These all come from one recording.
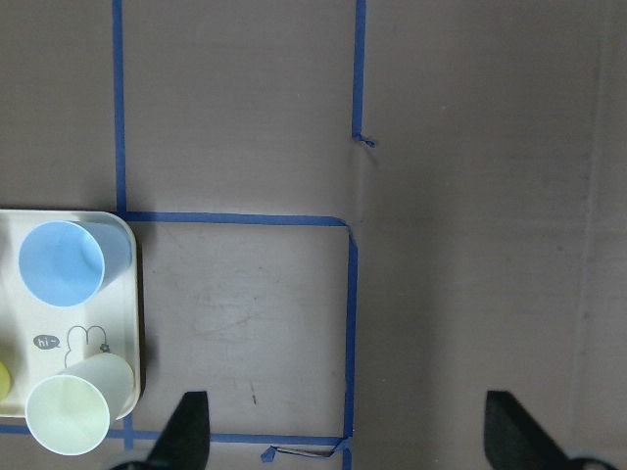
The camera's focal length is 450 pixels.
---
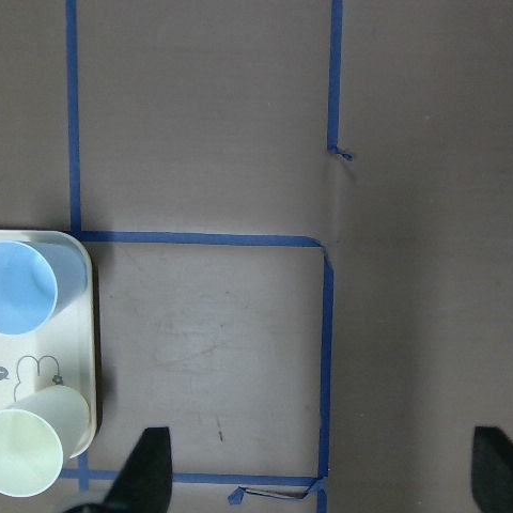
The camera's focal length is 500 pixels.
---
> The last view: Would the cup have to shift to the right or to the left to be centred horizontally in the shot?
right
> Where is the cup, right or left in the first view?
left
